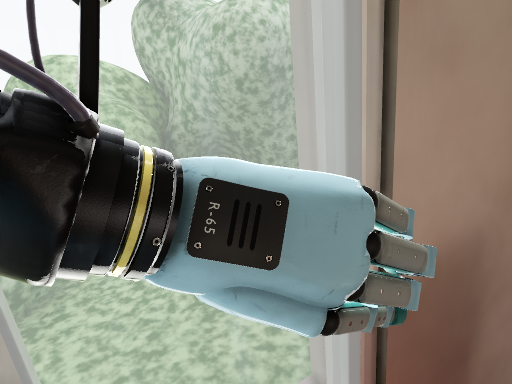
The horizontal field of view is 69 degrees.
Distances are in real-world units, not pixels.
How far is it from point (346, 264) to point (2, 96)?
5.90 inches

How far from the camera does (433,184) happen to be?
824 millimetres

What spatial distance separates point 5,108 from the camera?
12.8 centimetres

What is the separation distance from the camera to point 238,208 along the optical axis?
6.23 inches

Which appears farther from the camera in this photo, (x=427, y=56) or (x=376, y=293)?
(x=427, y=56)

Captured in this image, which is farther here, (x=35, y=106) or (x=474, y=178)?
(x=474, y=178)

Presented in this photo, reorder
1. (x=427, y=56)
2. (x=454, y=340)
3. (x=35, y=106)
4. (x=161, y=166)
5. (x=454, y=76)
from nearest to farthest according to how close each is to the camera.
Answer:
(x=35, y=106) < (x=161, y=166) < (x=427, y=56) < (x=454, y=76) < (x=454, y=340)

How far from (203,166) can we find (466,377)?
4.689ft

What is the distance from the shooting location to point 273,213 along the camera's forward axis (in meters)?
0.161

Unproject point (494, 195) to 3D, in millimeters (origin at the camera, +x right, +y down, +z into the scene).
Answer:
(646, 9, 1001)

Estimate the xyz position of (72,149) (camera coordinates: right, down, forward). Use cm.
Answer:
(-6.1, -1.4, 12.4)

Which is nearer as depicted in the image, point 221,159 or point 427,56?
point 221,159

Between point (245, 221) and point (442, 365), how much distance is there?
3.944 feet

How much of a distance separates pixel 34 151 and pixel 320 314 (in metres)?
0.130

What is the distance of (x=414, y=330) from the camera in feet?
3.108

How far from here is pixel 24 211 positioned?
118mm

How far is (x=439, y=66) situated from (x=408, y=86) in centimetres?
9.7

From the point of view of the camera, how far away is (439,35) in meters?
0.704

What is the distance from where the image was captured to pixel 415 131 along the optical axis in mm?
739

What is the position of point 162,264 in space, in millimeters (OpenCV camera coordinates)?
(-39, 31, 156)

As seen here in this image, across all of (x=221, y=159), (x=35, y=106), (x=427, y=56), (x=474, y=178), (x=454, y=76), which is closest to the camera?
(x=35, y=106)

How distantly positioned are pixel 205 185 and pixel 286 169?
4.1 cm

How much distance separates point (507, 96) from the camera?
2.967 ft
